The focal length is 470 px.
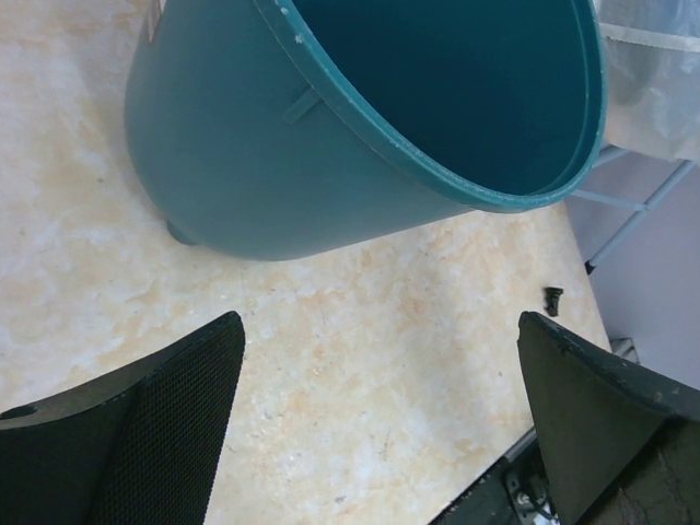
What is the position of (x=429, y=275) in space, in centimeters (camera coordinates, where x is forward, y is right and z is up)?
(54.4, 9.3, -1.5)

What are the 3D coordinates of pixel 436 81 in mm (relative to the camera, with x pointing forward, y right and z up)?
(358, 67, 139)

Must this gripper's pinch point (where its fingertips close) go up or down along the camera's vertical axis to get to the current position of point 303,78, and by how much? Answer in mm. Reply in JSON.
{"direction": "up", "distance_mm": 83}

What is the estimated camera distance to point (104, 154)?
1.219 ft

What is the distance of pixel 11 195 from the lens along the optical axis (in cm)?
33.4

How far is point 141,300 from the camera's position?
367 mm

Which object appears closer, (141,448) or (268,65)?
(141,448)

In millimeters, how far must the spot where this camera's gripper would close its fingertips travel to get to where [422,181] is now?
60

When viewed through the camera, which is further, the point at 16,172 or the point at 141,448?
the point at 16,172

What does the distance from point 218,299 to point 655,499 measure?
1.197 feet

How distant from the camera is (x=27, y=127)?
347 millimetres

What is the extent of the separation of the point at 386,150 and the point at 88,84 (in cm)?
31.5

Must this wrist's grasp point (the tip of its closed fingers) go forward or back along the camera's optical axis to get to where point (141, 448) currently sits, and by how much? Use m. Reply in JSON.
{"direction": "back", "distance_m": 0.060}

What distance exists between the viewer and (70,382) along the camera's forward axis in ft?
1.087

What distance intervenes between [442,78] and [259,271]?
22.2 centimetres

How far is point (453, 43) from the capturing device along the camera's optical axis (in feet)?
1.134

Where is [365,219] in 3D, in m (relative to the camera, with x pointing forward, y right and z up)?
(0.240, 0.008, 0.022)

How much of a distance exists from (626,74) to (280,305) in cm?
36.7

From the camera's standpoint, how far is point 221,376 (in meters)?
0.131

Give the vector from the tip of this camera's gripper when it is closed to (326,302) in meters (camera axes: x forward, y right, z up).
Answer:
(0.311, -0.032, -0.019)

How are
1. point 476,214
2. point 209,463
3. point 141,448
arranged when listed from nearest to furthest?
point 141,448 → point 209,463 → point 476,214

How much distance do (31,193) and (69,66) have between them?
0.344ft

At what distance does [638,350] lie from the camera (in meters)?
0.791

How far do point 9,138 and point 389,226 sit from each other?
278mm

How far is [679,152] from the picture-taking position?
1.408 feet

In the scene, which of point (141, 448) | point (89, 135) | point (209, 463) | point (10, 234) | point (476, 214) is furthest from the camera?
point (476, 214)

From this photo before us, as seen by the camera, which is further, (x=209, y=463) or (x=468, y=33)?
(x=468, y=33)
